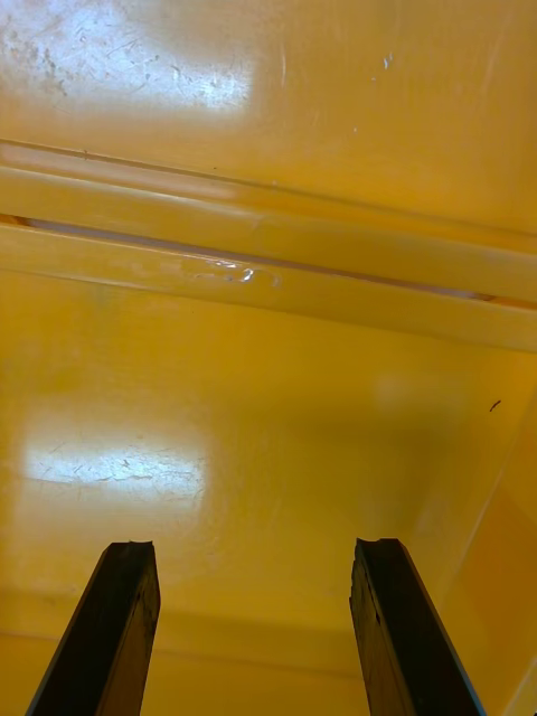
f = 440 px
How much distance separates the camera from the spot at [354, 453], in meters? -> 0.239 metres
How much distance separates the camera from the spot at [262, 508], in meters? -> 0.253 metres
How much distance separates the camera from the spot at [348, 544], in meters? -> 0.262 metres
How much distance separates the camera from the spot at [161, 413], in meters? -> 0.232 metres
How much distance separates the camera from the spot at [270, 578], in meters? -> 0.273 metres
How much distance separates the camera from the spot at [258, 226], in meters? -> 0.135 metres
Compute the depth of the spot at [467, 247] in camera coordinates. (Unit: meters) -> 0.135 metres
